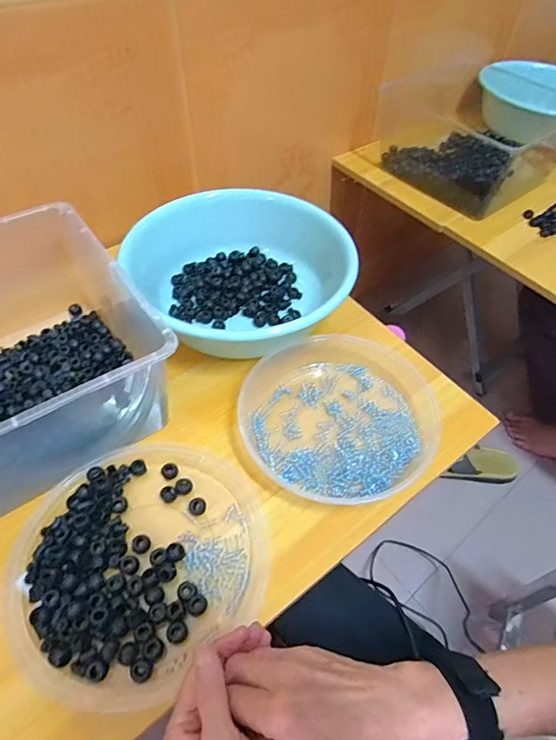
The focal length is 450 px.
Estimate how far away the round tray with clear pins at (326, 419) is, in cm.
54.6
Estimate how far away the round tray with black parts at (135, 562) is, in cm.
43.7
